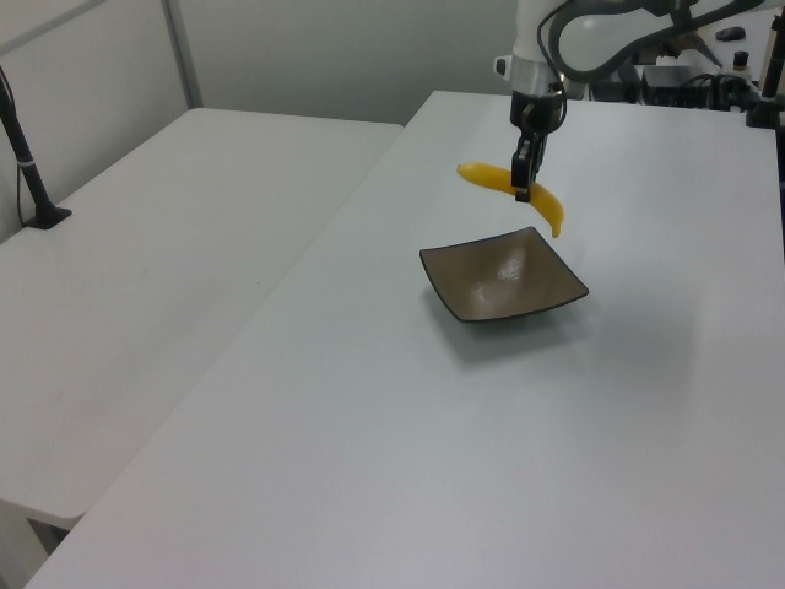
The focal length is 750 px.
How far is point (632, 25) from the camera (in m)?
0.897
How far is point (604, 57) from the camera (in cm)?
92.2
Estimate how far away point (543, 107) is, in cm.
108.9
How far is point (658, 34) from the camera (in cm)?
89.3
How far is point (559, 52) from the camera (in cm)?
94.4
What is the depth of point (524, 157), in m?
1.107
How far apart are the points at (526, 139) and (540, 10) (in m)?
0.187
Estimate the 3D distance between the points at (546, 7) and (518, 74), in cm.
10.1
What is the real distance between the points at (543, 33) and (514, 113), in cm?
13.0
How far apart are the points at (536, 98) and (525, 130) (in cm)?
5.7
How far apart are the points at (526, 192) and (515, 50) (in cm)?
21.7
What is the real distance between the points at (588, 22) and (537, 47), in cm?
13.5
